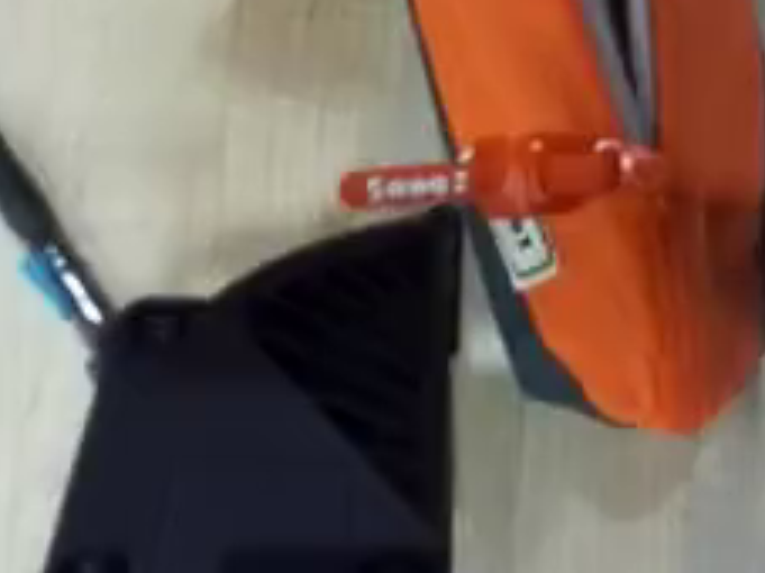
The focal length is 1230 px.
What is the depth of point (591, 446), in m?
0.341
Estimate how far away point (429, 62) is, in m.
0.335
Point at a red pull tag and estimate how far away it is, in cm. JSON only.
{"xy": [524, 176], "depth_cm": 25.1}
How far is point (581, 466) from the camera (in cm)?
34.0
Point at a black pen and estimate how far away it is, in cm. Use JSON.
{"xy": [58, 274], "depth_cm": 34.7}
